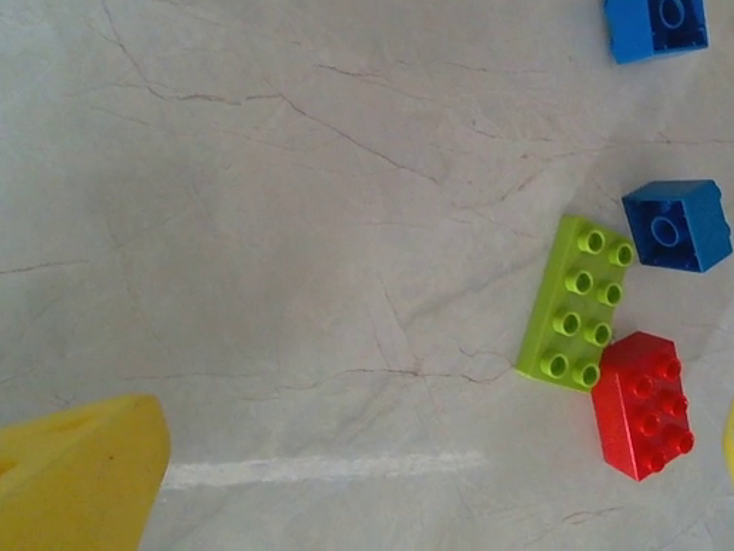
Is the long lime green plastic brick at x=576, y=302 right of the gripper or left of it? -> Right.
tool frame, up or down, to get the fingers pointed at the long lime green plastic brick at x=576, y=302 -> Down.
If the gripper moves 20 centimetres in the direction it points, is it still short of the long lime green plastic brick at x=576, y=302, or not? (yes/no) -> No.
